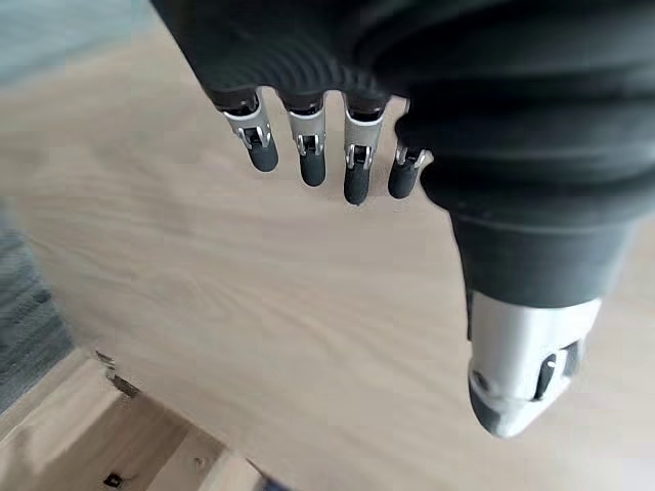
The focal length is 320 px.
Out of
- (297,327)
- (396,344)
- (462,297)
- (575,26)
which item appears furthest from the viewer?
(297,327)

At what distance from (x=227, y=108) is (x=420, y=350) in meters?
0.184

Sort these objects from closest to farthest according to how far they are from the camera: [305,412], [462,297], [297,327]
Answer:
1. [462,297]
2. [297,327]
3. [305,412]

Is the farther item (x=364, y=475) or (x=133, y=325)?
(x=133, y=325)

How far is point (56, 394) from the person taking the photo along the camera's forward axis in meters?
0.586

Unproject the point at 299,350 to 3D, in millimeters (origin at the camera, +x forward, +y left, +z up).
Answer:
(290, 33, -78)

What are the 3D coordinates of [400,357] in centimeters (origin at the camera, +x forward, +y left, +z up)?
(23.5, -4.7, -6.8)

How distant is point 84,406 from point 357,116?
0.776m

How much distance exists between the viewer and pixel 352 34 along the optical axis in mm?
57

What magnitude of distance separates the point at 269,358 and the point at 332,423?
9.2 centimetres

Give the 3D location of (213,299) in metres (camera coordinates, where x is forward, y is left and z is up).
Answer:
(0.315, 0.120, -0.034)

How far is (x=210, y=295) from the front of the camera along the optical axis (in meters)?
0.315

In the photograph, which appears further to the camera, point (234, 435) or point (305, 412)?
point (234, 435)

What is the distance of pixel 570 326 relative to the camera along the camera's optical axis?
66mm

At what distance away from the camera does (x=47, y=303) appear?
0.599 metres

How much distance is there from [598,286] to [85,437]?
0.840 m

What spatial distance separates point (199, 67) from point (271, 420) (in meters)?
0.391

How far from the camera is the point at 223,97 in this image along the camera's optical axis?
0.398 ft

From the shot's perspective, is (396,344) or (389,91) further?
(396,344)

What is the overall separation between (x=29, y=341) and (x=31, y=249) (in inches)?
9.28

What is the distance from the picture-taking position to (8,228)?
0.464m

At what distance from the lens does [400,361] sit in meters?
0.237

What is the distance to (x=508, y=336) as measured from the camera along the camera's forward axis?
7.1cm
